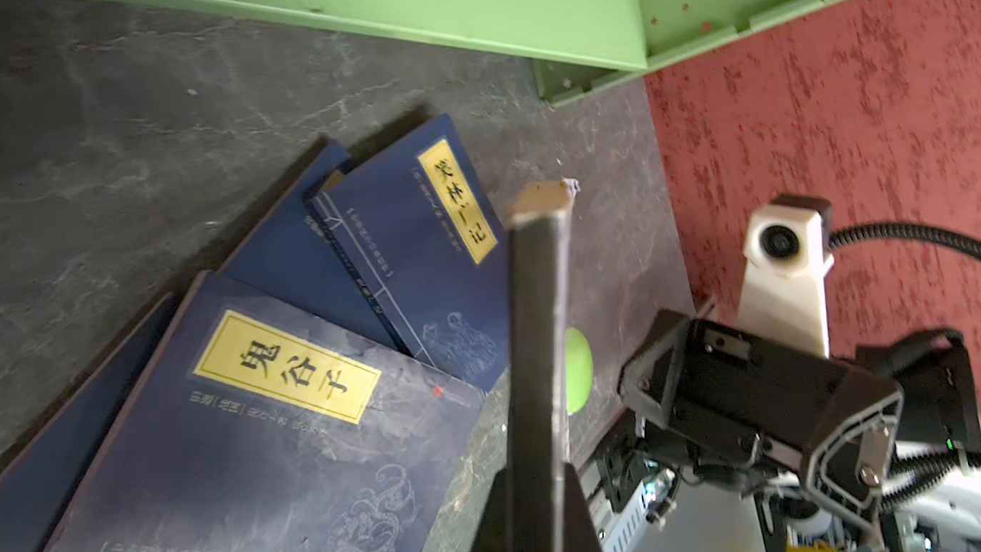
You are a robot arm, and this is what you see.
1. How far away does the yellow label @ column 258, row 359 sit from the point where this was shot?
About 0.246 m
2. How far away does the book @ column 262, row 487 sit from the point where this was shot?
About 0.245 m
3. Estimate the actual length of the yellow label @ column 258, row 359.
About 0.088 m
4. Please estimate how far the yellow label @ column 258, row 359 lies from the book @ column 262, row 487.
About 0.061 m
